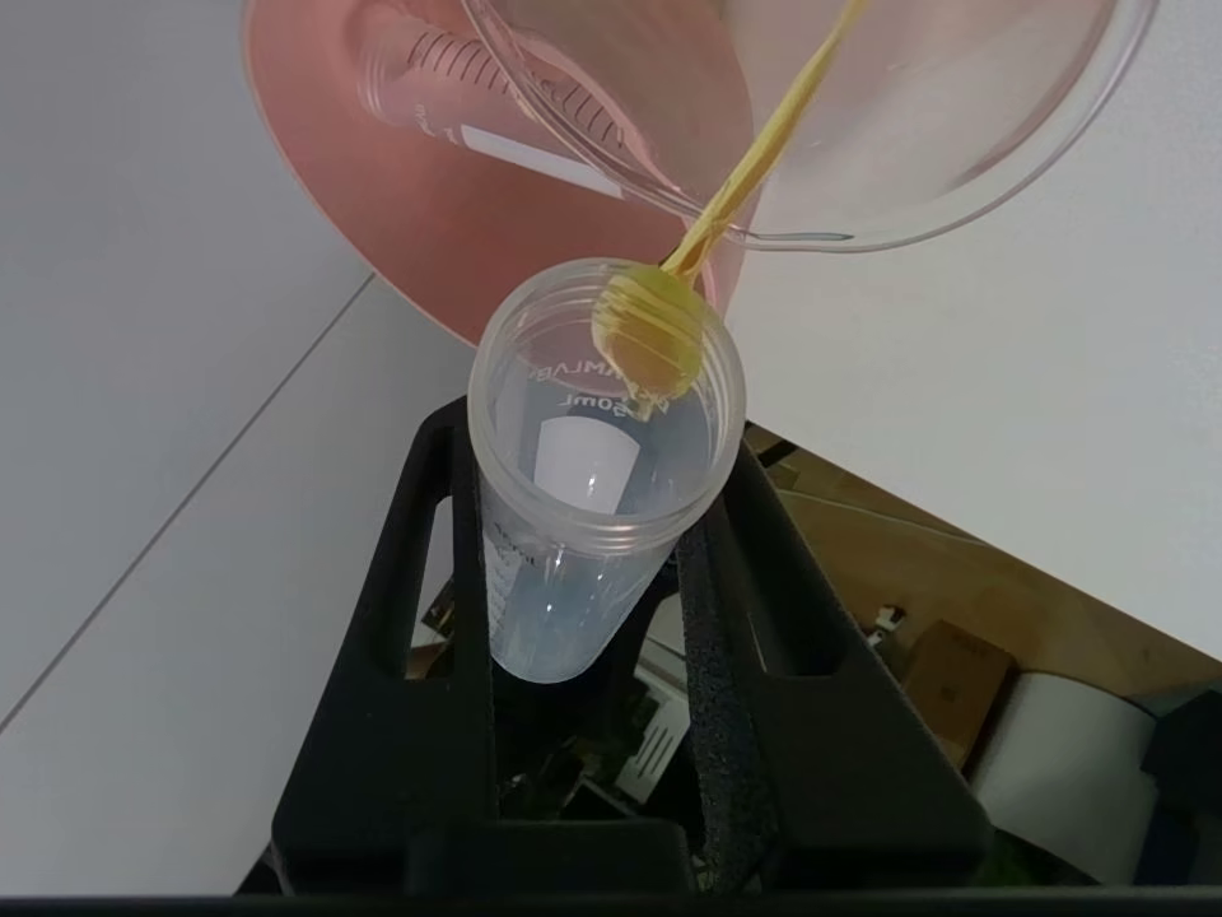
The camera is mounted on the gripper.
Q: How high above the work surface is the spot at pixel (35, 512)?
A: 21.5 cm.
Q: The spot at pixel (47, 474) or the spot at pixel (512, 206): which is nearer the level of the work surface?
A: The spot at pixel (512, 206).
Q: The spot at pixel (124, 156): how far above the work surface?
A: 9.7 cm.
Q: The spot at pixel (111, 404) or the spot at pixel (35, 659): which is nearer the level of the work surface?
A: The spot at pixel (111, 404).
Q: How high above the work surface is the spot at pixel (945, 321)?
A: 0.0 cm.
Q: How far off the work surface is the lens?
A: 18.6 cm.
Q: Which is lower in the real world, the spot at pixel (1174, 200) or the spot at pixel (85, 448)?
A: The spot at pixel (1174, 200).
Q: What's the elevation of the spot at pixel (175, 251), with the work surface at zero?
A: 10.3 cm.
